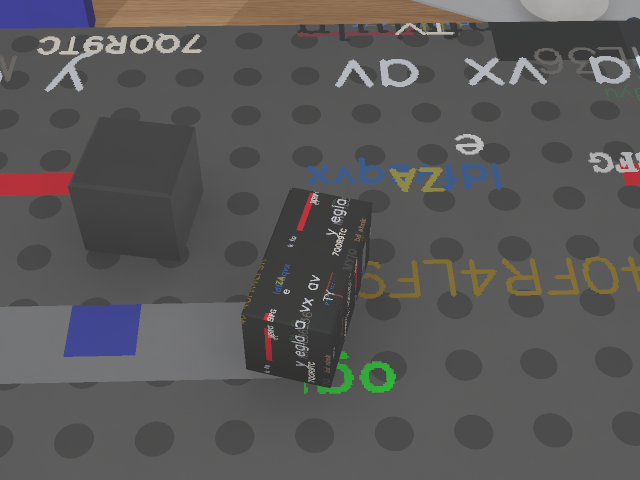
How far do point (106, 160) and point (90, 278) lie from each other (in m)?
0.053

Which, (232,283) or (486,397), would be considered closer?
(486,397)

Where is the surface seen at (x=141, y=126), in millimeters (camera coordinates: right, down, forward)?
(-78, -50, 419)

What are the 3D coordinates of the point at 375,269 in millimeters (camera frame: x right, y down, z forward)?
(25, 13, 423)

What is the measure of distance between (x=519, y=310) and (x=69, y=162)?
226 millimetres

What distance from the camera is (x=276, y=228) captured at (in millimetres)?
387

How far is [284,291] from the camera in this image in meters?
0.365

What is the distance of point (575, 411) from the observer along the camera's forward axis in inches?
14.80

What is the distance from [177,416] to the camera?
1.227ft

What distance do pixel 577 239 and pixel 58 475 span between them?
24.5cm

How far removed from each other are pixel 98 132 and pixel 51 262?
6.2 cm

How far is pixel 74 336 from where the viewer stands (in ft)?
1.308

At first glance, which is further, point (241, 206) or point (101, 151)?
point (241, 206)

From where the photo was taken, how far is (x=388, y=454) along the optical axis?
36.3cm

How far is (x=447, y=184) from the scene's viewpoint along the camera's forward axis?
0.457 meters

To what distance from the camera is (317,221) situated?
38.9 centimetres

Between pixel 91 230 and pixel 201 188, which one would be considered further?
pixel 201 188
